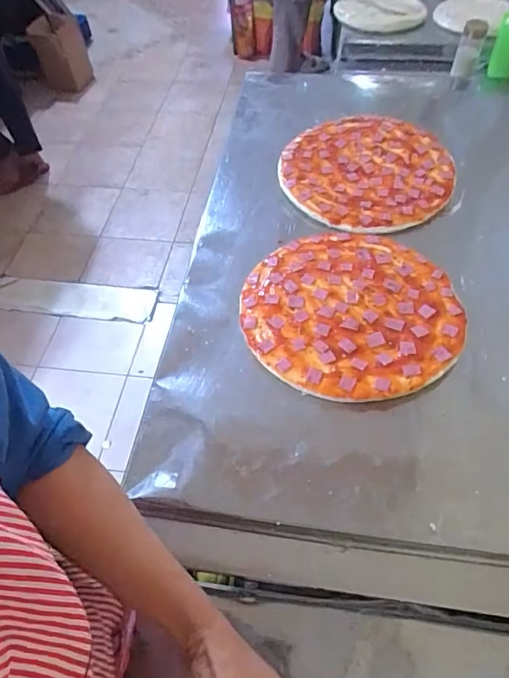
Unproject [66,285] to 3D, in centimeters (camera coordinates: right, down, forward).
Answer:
(-68.7, -19.4, 175.7)

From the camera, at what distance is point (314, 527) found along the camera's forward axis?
480 mm

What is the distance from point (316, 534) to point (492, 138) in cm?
101.5

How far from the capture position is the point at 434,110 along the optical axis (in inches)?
41.51

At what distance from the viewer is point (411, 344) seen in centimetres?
58.9

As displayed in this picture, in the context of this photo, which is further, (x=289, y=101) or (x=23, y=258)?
(x=23, y=258)

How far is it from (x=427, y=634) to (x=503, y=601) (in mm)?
80

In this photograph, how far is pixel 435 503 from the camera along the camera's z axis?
18.92 inches

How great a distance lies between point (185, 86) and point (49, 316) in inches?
56.14

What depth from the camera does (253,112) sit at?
934 mm

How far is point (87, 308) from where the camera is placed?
170.8cm

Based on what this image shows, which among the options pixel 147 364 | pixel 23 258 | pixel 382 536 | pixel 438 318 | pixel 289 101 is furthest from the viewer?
pixel 23 258

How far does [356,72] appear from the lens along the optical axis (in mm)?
1101

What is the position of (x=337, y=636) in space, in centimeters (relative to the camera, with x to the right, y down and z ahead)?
(8.2, 29.6, 48.0)

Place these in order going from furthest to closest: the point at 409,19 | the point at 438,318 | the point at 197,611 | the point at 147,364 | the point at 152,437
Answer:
the point at 147,364 > the point at 409,19 > the point at 438,318 > the point at 152,437 > the point at 197,611

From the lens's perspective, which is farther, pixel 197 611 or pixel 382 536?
pixel 382 536

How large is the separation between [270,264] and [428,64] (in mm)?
732

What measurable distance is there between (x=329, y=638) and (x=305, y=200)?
58.9cm

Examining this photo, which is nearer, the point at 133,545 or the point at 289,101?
the point at 133,545

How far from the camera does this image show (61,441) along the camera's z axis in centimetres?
36.4

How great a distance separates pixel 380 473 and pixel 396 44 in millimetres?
1033

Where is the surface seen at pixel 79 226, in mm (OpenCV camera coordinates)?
(-737, -475, 2023)

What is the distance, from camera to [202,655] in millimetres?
356
